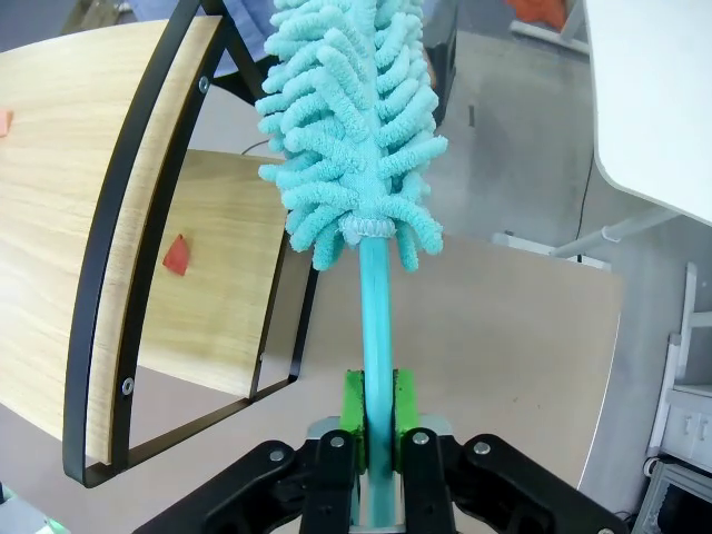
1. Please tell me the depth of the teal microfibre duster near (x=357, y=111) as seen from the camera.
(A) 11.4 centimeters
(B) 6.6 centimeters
A
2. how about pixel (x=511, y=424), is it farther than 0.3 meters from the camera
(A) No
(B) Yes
B
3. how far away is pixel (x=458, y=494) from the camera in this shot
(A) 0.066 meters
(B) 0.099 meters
B
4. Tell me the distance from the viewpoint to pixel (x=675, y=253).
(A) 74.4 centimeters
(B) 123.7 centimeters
B
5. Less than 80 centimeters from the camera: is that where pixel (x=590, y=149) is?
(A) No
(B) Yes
A
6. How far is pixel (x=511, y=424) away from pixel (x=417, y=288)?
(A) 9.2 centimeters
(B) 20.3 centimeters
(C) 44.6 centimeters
B
